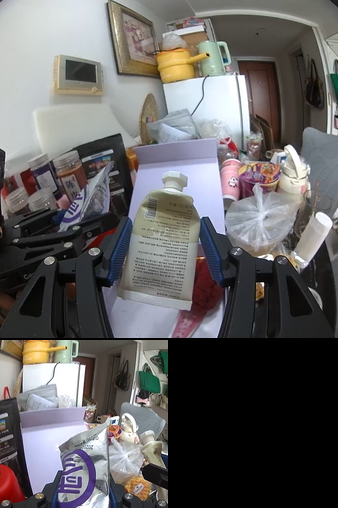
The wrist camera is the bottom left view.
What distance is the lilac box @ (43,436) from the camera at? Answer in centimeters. Approximately 33.8 cm.
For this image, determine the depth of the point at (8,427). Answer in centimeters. 23.6 cm.
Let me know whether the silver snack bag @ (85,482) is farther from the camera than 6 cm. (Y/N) Y
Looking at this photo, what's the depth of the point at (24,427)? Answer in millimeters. Around 337 mm.
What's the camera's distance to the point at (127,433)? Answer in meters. 0.499 m.
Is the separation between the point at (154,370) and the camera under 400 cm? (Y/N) Y
